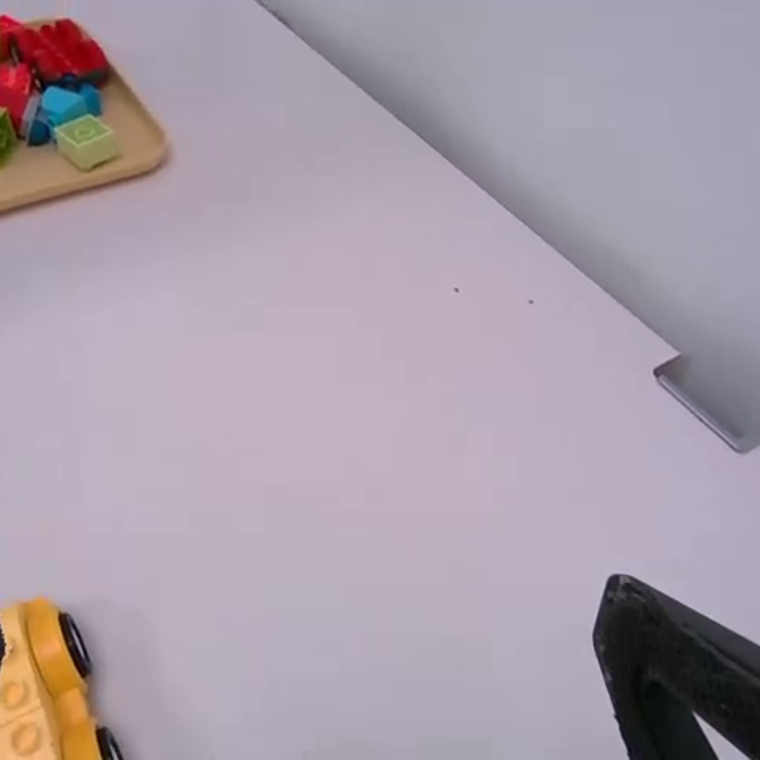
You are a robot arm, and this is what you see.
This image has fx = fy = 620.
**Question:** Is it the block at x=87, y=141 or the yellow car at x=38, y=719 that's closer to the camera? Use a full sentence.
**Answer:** Out of the block at x=87, y=141 and the yellow car at x=38, y=719, closest to the camera is the yellow car.

